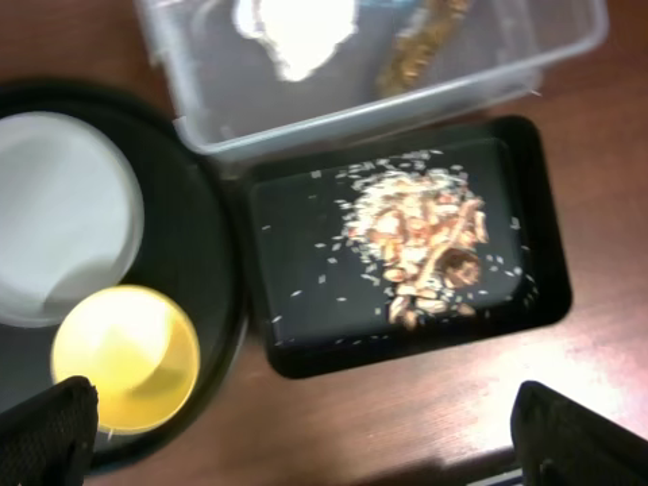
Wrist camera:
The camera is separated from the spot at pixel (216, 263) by 40.3 cm.
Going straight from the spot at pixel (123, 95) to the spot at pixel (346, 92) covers 20.5 cm.
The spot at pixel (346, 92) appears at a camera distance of 41.4 cm.
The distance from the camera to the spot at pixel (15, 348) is 39.0 cm.
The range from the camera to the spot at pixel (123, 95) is 38.8 cm.
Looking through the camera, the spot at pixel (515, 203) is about 42.3 cm away.
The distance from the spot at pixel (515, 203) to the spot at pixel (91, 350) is 40.9 cm.
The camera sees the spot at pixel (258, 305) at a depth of 39.2 cm.
